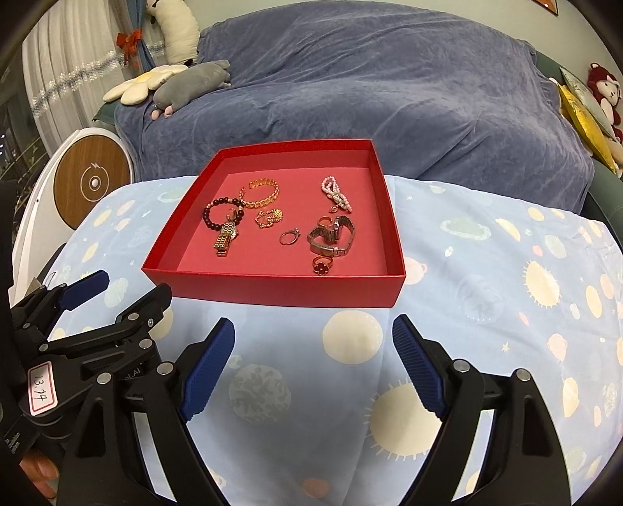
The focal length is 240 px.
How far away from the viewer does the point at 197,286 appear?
0.200 metres

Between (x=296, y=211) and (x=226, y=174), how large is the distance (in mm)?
165

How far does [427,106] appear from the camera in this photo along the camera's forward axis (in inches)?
23.57

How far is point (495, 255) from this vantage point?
8.65 inches

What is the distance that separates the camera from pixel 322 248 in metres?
0.241

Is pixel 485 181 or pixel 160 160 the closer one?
pixel 485 181

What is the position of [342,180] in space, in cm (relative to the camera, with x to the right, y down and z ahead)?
(4.4, -10.4, 33.2)

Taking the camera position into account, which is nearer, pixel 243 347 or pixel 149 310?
pixel 149 310

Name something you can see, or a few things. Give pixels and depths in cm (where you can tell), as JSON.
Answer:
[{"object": "gold watch", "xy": [225, 238], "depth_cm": 25.7}, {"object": "steel watch", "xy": [331, 234], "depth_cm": 24.3}, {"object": "flower ring", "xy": [322, 266]}, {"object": "dark bead bracelet", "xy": [212, 218]}, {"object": "counter", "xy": [487, 296], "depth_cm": 18.9}, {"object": "shallow red box", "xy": [273, 286], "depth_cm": 18.7}]

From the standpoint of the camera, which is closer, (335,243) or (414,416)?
(414,416)

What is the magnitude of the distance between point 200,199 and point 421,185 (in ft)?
1.018

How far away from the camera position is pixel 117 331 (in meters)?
0.085

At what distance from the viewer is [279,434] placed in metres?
0.140

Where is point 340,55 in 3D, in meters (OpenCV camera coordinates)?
(0.126, -0.884, 0.797)

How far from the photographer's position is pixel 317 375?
17.1 centimetres

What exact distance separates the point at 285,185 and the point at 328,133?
1.559 feet

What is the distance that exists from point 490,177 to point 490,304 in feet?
2.233

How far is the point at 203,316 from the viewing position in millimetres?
211
